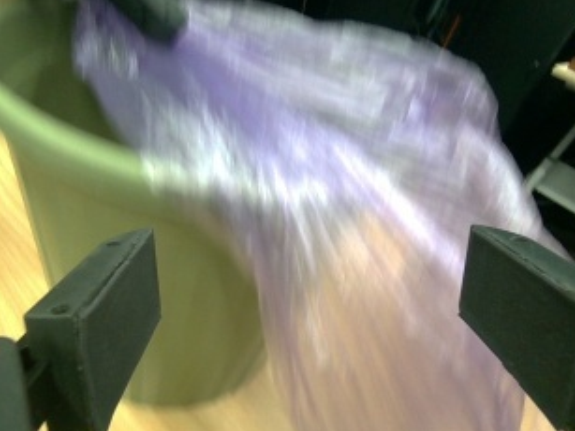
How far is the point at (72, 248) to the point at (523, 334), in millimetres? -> 161 millimetres
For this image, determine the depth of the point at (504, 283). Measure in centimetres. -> 8.1 centimetres
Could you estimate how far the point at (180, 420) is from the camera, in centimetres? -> 25.7 centimetres
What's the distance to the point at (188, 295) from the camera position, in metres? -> 0.173 metres
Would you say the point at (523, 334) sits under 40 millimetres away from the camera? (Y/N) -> N
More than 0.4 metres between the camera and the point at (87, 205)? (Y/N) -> N
